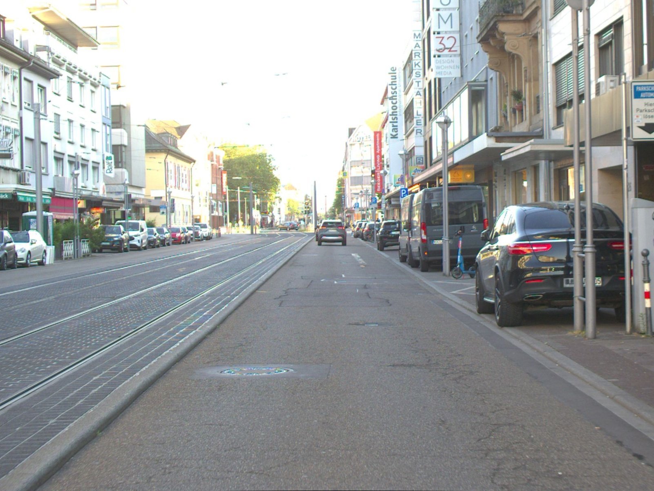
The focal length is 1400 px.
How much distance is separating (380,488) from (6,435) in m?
2.94

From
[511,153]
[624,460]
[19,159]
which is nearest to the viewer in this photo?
[624,460]

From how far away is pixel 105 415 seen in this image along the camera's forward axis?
10.5m

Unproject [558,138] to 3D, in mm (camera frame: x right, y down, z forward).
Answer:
(6946, -3184, 41973)

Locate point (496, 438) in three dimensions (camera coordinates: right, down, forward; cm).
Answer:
(121, 137, 999)

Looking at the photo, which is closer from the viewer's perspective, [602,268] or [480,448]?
[480,448]

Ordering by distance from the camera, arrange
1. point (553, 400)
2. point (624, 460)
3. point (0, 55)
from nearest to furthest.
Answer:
point (624, 460), point (553, 400), point (0, 55)

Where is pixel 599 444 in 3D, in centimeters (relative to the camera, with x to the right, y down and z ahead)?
(189, 138, 974)

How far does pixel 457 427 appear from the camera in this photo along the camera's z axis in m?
10.5

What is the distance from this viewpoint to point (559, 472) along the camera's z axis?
869 centimetres

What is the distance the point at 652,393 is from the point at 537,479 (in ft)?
13.6

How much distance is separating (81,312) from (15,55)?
50462 millimetres

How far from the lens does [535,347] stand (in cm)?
1694

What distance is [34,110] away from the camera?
245ft

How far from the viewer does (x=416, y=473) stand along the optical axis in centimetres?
865

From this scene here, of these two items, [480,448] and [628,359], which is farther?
[628,359]

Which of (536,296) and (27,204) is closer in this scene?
(536,296)

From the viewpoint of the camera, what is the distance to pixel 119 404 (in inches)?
441

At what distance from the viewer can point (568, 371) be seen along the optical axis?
1437cm

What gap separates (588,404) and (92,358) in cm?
590

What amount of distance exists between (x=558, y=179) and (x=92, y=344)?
2715 cm

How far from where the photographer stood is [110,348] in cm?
1668

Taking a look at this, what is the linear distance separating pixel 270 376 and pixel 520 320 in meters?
6.30
